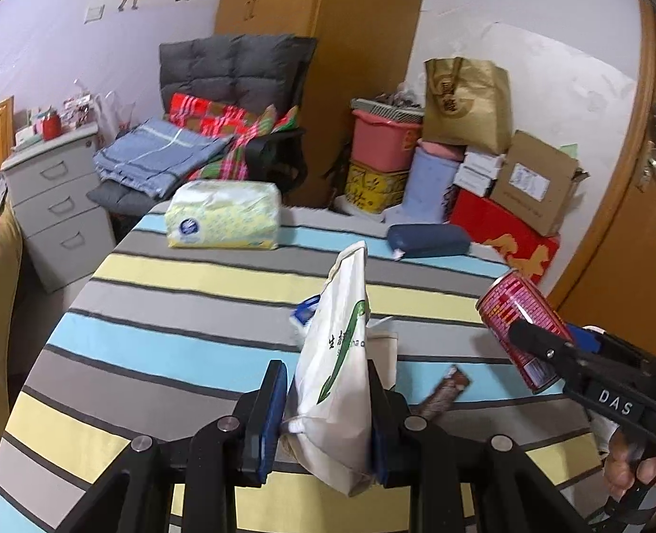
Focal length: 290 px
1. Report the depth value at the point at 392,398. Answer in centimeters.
8.8 cm.
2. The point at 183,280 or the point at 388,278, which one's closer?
The point at 183,280.
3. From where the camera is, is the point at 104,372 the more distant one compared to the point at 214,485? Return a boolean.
True
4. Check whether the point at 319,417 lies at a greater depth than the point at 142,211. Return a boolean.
False
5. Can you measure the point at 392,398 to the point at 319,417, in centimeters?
2.5 cm.
